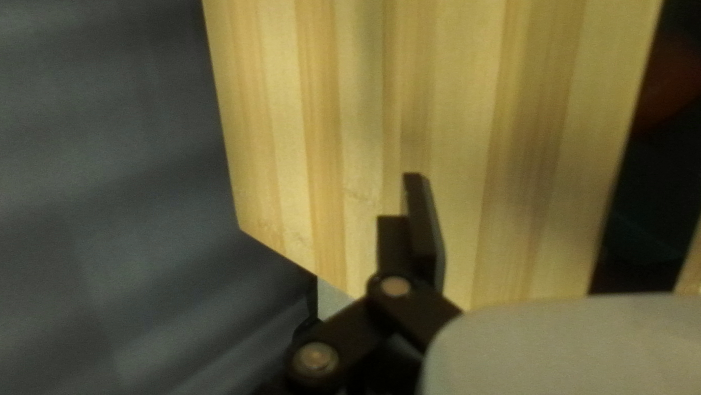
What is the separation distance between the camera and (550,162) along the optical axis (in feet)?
0.510

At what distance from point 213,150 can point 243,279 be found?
184 mm

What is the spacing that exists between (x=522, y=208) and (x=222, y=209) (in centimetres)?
44.2

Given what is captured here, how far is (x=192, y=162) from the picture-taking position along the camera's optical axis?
514 millimetres

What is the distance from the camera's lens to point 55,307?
1.530 feet

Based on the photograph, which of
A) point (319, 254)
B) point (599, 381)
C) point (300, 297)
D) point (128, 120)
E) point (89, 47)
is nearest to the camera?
point (599, 381)

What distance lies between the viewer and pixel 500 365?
0.075 meters

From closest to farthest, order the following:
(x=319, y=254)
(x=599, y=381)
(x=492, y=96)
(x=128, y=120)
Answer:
1. (x=599, y=381)
2. (x=492, y=96)
3. (x=319, y=254)
4. (x=128, y=120)

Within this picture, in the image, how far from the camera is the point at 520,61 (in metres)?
0.149

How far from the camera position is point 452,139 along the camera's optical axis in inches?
6.94

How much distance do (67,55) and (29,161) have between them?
8.6 centimetres

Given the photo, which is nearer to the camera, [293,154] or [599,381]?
[599,381]

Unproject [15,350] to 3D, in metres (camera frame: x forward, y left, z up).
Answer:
(0.454, 0.287, -0.131)

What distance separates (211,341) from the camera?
0.638 m

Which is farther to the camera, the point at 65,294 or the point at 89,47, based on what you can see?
the point at 65,294

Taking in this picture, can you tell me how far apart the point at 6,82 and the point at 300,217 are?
0.265 metres

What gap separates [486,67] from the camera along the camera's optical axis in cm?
15.7

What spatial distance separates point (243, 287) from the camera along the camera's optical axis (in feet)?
2.109

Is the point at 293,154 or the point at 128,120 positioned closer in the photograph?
the point at 293,154

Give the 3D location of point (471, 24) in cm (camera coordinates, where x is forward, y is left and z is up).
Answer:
(15.6, -3.6, 5.1)

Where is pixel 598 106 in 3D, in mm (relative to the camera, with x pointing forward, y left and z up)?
(140, -66, 24)

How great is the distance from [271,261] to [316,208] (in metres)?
0.434

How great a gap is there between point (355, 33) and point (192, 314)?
0.485 metres
